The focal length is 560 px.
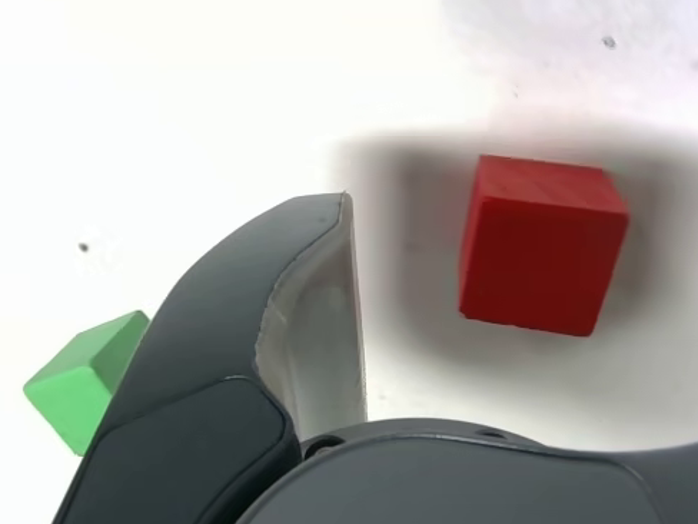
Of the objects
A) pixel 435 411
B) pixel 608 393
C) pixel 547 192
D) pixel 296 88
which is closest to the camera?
pixel 547 192

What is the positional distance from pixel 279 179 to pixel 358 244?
3.8 centimetres

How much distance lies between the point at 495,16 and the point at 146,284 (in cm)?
17.1

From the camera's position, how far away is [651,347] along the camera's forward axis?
20.7 centimetres

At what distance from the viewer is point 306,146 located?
0.197m

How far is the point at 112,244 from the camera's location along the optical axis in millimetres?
233

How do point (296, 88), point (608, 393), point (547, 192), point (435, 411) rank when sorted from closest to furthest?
point (547, 192) < point (296, 88) < point (608, 393) < point (435, 411)

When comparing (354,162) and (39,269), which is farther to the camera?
(39,269)

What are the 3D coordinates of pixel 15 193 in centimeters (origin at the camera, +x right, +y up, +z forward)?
(-14.0, 2.8, 23.1)

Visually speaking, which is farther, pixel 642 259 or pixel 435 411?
pixel 435 411

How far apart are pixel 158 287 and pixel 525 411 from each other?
16.3 centimetres

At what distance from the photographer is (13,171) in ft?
0.740

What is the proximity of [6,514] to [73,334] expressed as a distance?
170mm

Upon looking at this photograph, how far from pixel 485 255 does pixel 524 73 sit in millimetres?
60

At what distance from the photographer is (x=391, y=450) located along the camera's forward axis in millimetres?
61

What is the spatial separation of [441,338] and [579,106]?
0.100 metres

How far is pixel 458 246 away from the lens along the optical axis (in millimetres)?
203

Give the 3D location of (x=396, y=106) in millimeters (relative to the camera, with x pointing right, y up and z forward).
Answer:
(16, 51, 184)

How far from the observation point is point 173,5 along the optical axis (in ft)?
0.599

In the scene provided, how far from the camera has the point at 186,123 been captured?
201mm

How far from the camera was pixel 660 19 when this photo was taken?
15.8 cm

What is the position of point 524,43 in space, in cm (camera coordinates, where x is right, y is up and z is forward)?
(5.3, 6.6, 16.8)

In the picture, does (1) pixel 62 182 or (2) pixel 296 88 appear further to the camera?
(1) pixel 62 182
